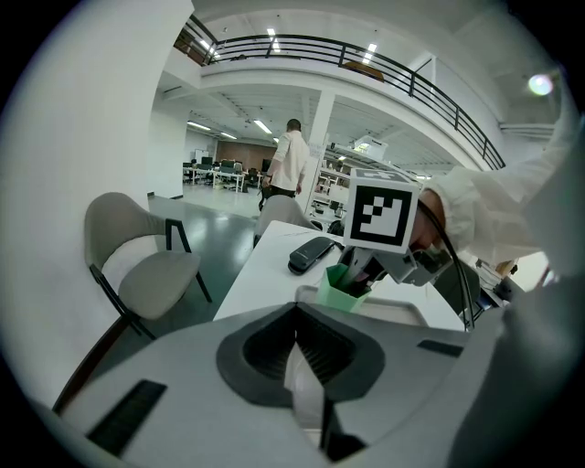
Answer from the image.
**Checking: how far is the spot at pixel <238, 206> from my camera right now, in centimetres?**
332.9 cm

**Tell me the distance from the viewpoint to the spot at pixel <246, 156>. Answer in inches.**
199.4 in

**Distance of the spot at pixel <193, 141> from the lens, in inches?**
166.2 in

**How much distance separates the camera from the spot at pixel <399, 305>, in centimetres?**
26.1 cm

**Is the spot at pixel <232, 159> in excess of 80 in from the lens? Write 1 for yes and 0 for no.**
1

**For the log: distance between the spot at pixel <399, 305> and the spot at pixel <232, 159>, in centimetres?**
644.0 cm

